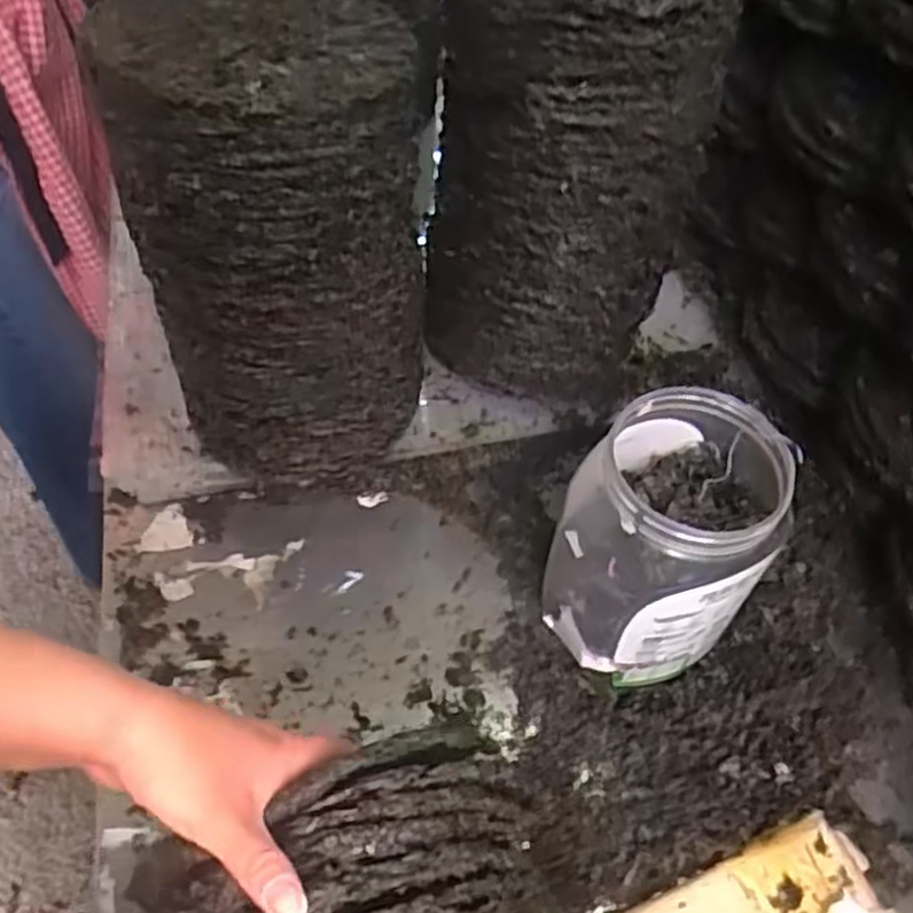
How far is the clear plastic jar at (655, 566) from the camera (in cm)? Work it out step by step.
Endpoints: (753, 407), (575, 661)
True size ≈ 20.8 cm
Size in pixels = √((753 − 575)² + (661 − 407)²) = 310 px
Focal length ≈ 850 px
Depth = focal length × true size ÷ size in pixels = 850 × 20.8 ÷ 310 = 57.0 cm
